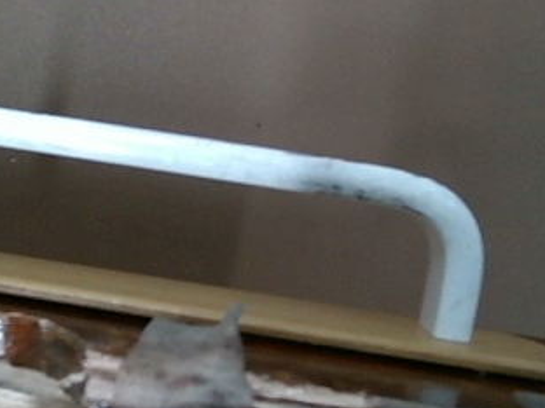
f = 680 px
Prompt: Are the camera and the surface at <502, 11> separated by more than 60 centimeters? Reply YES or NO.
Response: NO

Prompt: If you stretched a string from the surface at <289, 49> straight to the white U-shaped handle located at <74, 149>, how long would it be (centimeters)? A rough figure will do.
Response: 15 centimeters

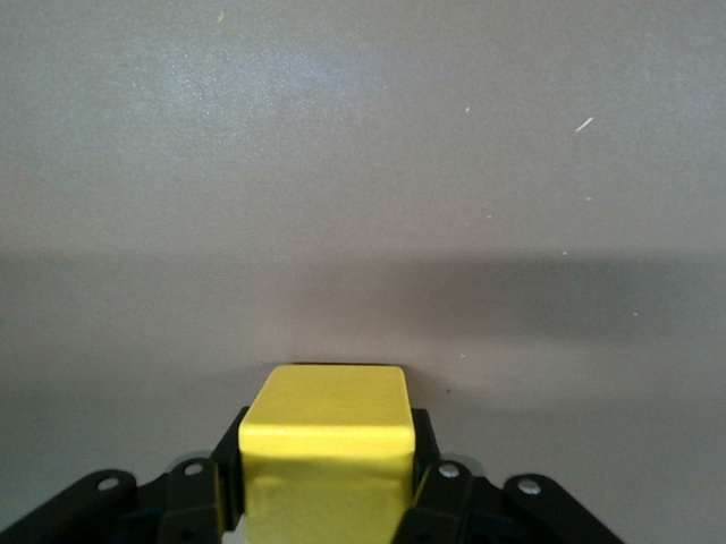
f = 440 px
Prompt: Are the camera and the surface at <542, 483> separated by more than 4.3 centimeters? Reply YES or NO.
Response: YES

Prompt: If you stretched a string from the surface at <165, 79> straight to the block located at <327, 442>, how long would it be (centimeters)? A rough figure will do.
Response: 14 centimeters

